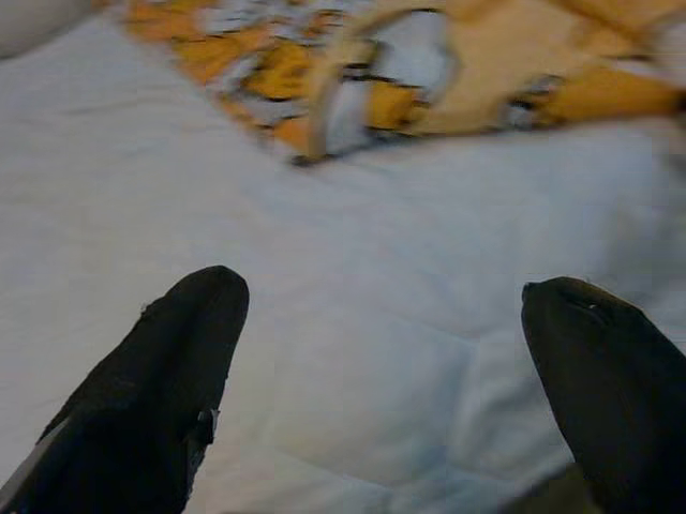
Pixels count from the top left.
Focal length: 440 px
Question: If you measured straight from the spot at x=273, y=488 to the spot at x=375, y=304 with a ruler, what would you get?
Answer: about 14.0 cm

Question: I'm wondering how far the spot at x=143, y=238 is from the spot at x=54, y=346.
Answer: about 12.1 cm

Question: Could you estimate how far the spot at x=143, y=238 is from the camera?
Answer: about 42.6 cm

Question: How far away from the viewer does the spot at x=650, y=341 sit?
Answer: about 6.9 cm

Question: Length of the straight line joining the spot at x=650, y=341 and the spot at x=399, y=344?
Answer: about 24.4 cm

Question: If I'm looking through this camera, how far away is the spot at x=54, y=346?
Answer: about 36.5 cm

Question: How far does the camera sit from the spot at x=548, y=305?
Answer: about 9.1 cm

